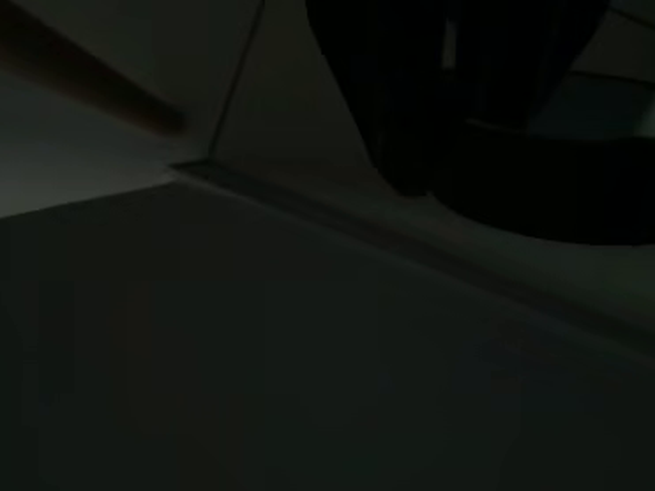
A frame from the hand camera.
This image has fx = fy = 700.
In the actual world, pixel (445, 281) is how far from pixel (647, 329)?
About 238 mm, straight-line.
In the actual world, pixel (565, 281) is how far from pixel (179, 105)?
About 383 mm, straight-line.
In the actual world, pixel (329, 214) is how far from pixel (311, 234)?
About 113 mm, straight-line.
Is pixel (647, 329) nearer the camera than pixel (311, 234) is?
no
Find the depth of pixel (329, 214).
613 mm.
